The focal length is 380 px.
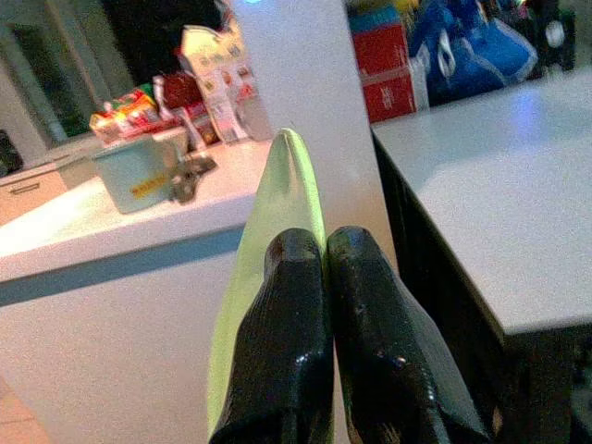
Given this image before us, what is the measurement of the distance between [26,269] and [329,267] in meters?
0.59

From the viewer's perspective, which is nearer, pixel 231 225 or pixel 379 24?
pixel 231 225

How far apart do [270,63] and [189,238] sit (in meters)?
0.24

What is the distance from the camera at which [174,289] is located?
0.53 m

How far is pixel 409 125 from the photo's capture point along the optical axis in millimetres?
847

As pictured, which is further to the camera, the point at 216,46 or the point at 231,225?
the point at 216,46

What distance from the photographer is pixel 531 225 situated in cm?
33.6

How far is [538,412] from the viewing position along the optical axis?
0.35 meters

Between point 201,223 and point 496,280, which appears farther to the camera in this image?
point 201,223

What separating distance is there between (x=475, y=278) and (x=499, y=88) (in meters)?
0.84

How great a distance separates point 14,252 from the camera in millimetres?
523

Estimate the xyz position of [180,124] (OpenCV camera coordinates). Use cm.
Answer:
(-26.5, -22.3, 86.5)

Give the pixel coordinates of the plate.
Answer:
[286, 176]

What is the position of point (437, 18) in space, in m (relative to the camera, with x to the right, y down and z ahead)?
(0.357, -0.507, 0.924)

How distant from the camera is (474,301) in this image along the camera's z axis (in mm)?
288

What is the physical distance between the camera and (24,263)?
523mm

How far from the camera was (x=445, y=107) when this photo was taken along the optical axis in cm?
91.3
